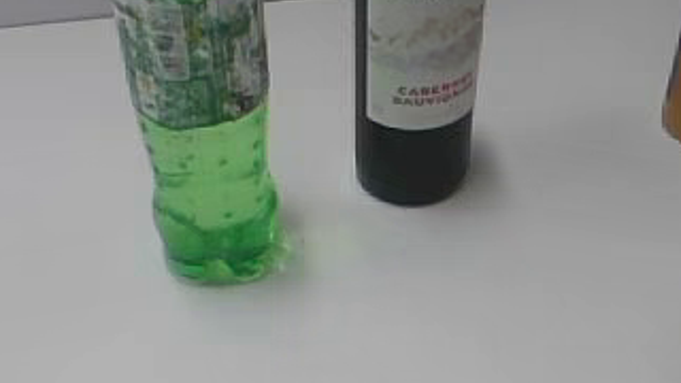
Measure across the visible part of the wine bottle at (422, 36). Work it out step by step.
Actual span ≈ 5.7 cm
Edge pixels: (356, 34), (482, 38)
Apparent span = √((482 − 356)² + (38 − 34)²) = 126 px
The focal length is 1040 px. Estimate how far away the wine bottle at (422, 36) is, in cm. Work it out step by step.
Distance from the camera = focal length × actual span ÷ apparent span = 1040 × 5.7 ÷ 126 = 47.0 cm
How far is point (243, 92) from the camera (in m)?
0.434
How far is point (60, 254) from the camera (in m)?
0.530
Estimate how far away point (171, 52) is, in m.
0.411
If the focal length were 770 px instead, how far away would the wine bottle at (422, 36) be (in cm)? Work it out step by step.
Distance from the camera = focal length × actual span ÷ apparent span = 770 × 5.7 ÷ 126 = 34.8 cm
